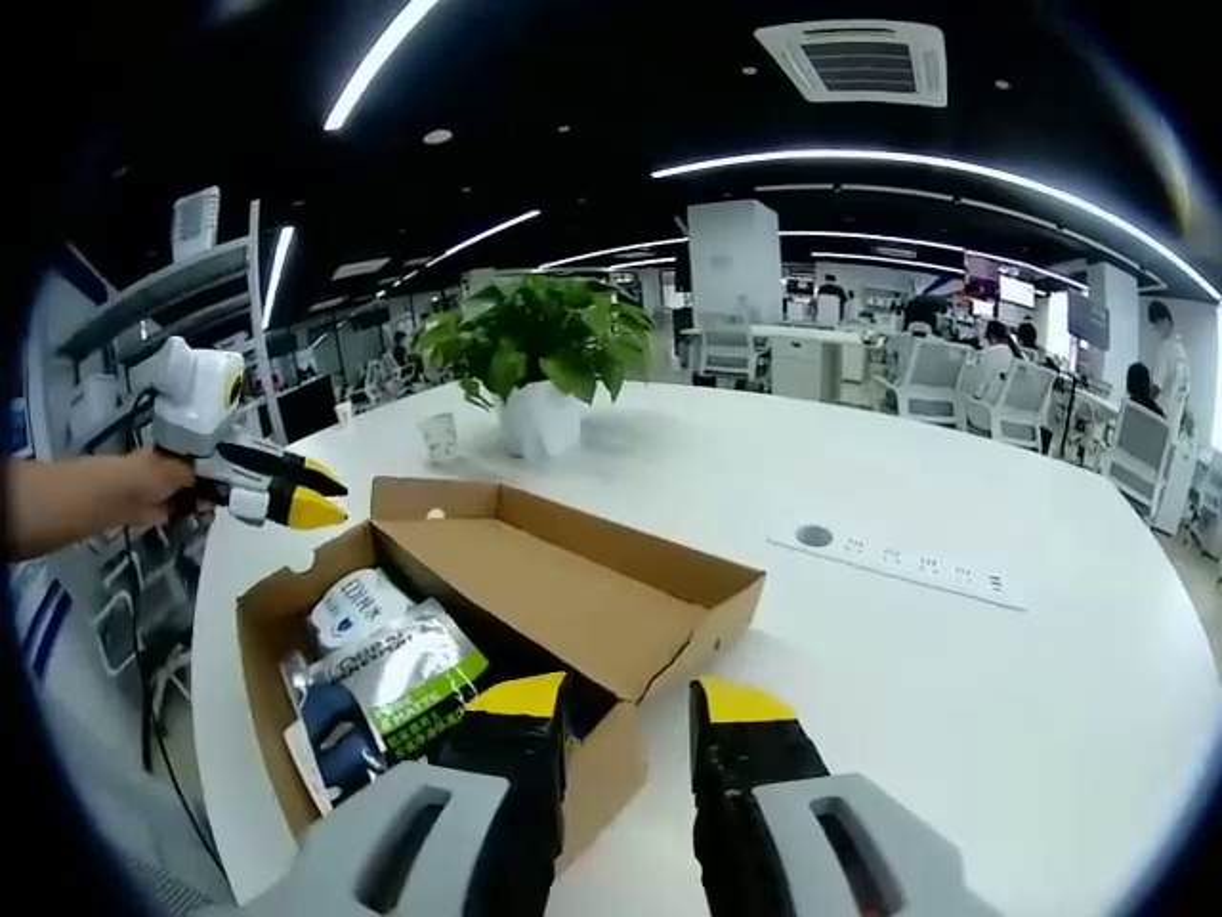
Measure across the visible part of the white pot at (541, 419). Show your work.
True span ≈ 14.4 cm
Edges: (503, 431), (585, 406)
Span in pixels = √((585 − 503)² + (431 − 406)²) = 86 px
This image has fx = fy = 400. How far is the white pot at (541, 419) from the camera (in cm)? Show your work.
Depth = focal length × true span / span in pixels = 400 × 14.4 / 86 = 67.0 cm
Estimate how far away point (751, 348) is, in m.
2.959
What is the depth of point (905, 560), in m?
0.328
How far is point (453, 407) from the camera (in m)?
1.128
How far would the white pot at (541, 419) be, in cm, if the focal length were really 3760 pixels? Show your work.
Depth = focal length × true span / span in pixels = 3760 × 14.4 / 86 = 629.6 cm
